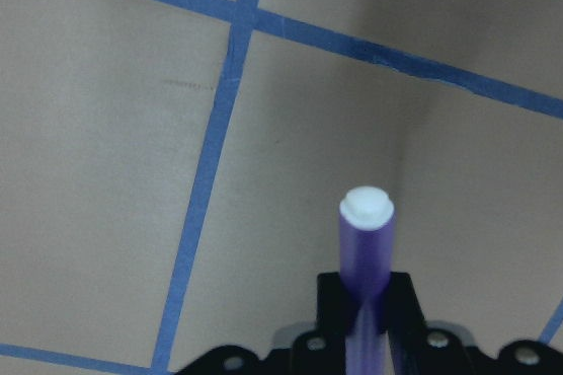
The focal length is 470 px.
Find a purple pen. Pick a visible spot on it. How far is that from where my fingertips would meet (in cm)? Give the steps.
Where the fingertips would meet: pixel (363, 302), depth ≈ 16.0 cm
Purple pen: pixel (366, 207), depth ≈ 13.1 cm
Forward = object depth − fingertip depth = 13.1 − 16.0 = -2.9 cm
Right of the fingertips ≈ -0.2 cm
Down from the fingertips ≈ -3.7 cm
Straight-line distance = √(forward² + right² + down²) = √((-2.9)² + (-0.2)² + (-3.7)²) = 4.7 cm
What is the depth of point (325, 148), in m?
0.248
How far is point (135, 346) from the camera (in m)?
0.293
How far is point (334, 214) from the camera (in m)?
0.265
